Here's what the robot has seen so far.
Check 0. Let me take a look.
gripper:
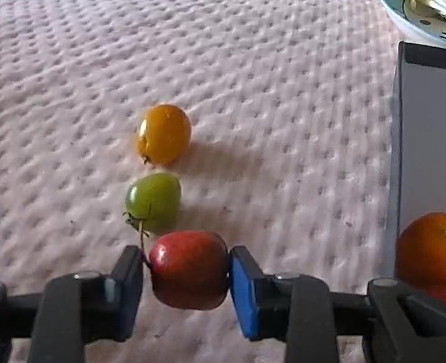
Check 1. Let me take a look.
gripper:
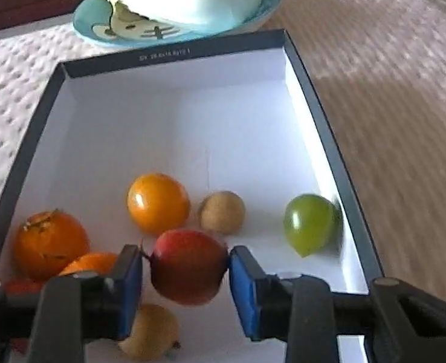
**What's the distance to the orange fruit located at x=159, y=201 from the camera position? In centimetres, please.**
About 22.1 centimeters

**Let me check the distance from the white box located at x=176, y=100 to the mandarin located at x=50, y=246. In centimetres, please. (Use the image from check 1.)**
About 15.9 centimeters

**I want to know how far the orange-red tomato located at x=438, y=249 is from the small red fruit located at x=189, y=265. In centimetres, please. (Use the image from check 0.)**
About 11.4 centimeters

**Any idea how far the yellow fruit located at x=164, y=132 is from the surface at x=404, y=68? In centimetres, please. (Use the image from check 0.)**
About 17.2 centimeters

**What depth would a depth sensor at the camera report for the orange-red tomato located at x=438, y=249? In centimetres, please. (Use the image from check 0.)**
About 17.7 centimeters

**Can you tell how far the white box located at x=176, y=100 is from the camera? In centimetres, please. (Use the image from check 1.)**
About 32.4 centimeters

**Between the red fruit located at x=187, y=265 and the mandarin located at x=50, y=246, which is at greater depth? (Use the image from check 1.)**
The mandarin

